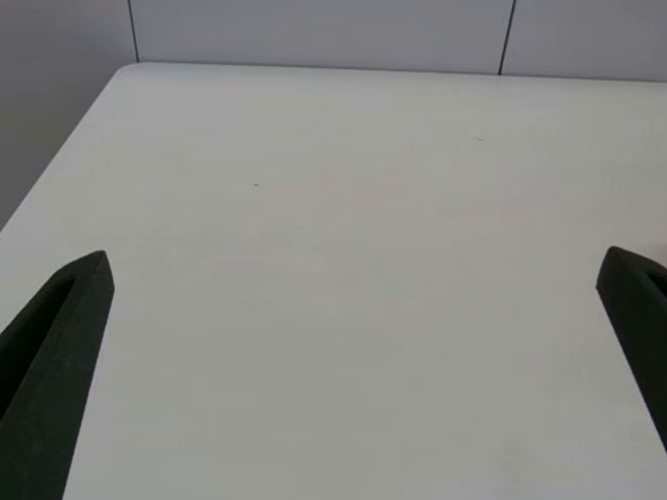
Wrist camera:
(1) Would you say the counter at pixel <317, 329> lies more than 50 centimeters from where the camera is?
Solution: No.
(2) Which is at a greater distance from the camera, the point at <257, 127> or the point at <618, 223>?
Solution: The point at <257, 127>.
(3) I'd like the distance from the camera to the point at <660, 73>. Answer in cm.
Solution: 69.5 centimeters.
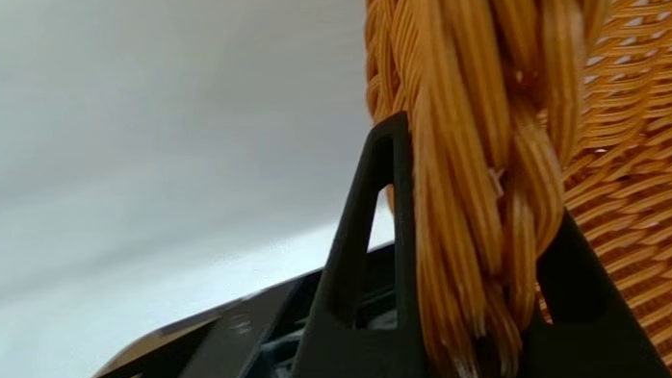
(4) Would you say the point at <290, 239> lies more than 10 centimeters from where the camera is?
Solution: Yes.
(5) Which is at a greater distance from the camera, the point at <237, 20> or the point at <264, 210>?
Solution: The point at <264, 210>.
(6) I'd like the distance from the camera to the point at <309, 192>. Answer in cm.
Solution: 25.6 centimeters.
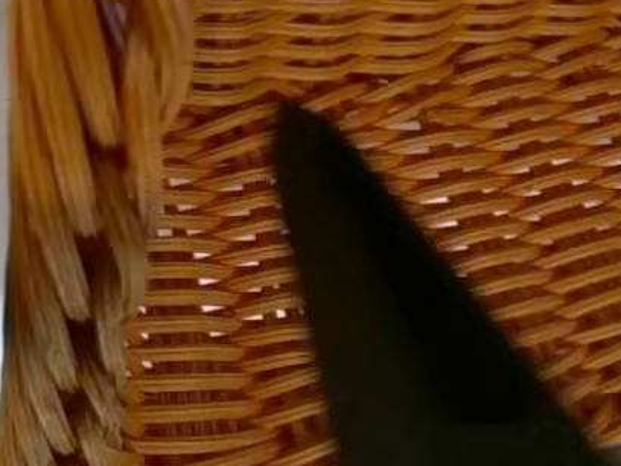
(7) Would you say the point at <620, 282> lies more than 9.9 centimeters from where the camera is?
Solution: Yes.
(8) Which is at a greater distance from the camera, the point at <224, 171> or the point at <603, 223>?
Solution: The point at <603, 223>.
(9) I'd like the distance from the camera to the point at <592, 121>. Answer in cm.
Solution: 23.7 centimeters.
